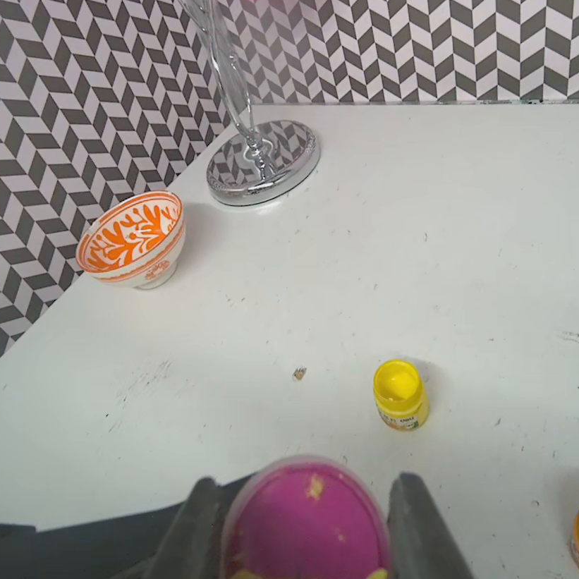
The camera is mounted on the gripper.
Question: Judging by the image, how wide do you think the yellow paint jar located at [400, 393] is (inches)? Leave out the unit.
Answer: 1.2

Question: Please report the distance between the lens and the magenta lid located at [303, 551]. Use inches. Leave out the unit.
Answer: 3.9

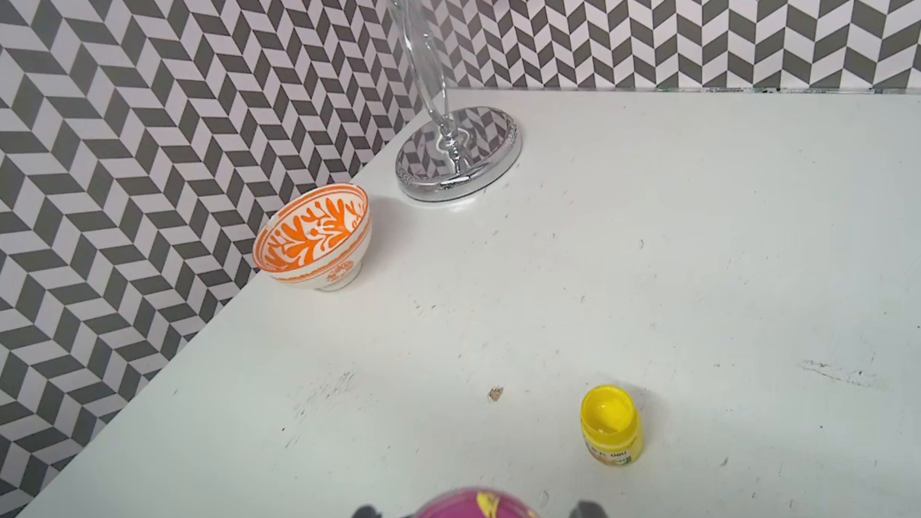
Question: Please report the distance between the lens and the yellow paint jar located at [610, 423]. Use inches. Leave out the unit.
Answer: 11.3

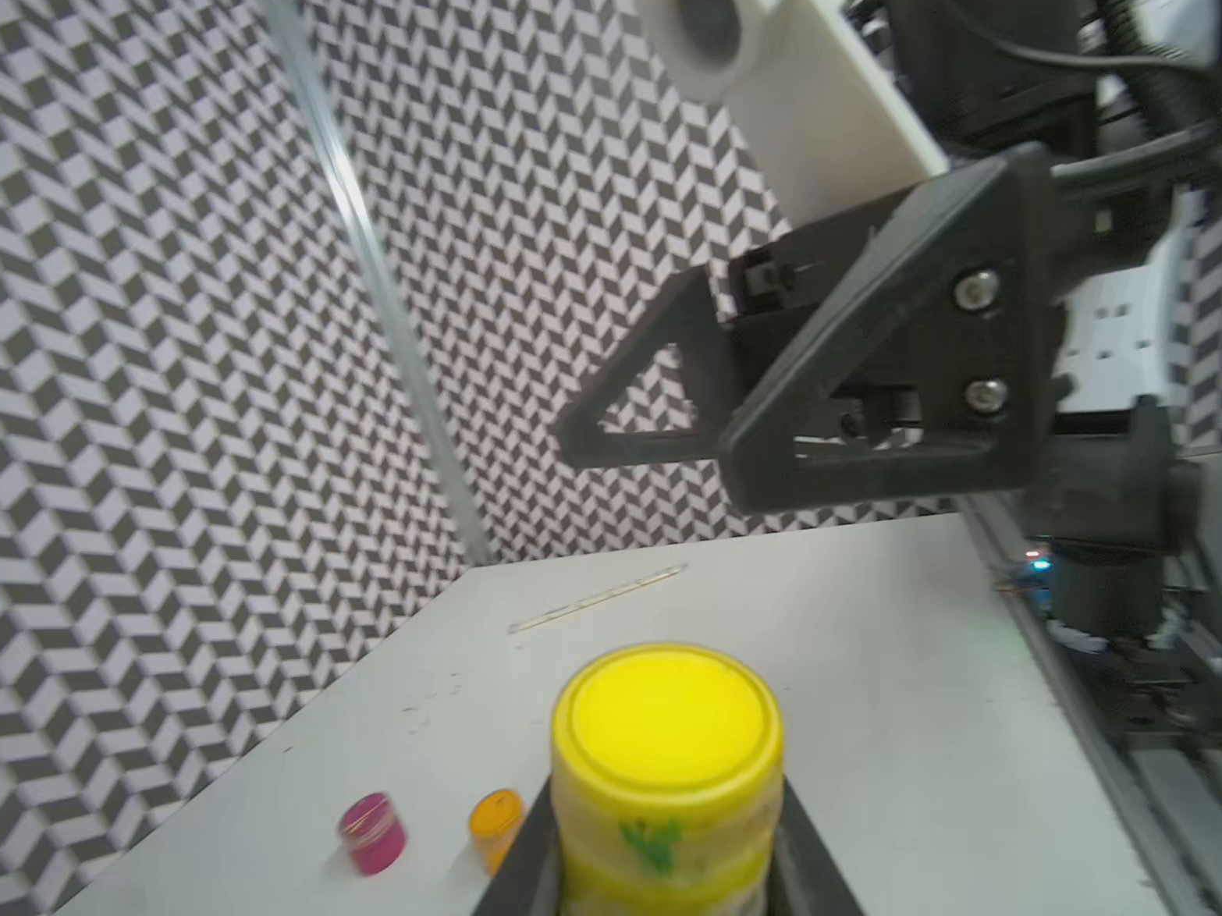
Question: Please report the distance between the lens and the yellow lid located at [668, 713]. Use inches. Leave out the unit.
Answer: 2.9

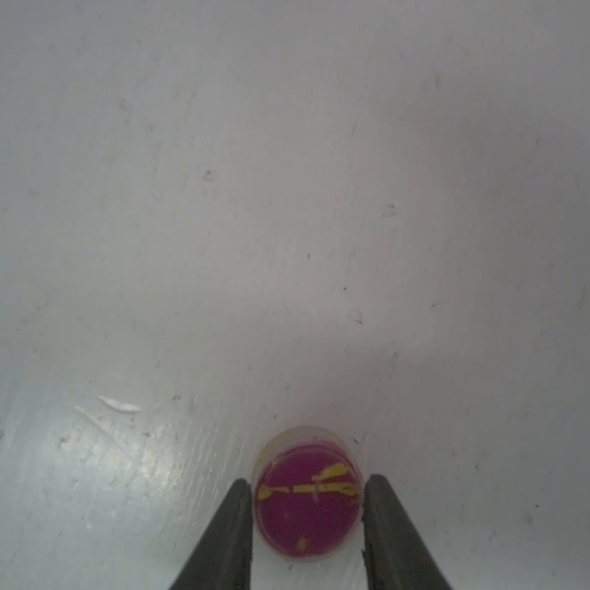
Question: Please report the distance between the lens and the pink lid located at [307, 505]. Use inches. Leave out the unit.
Answer: 3.3

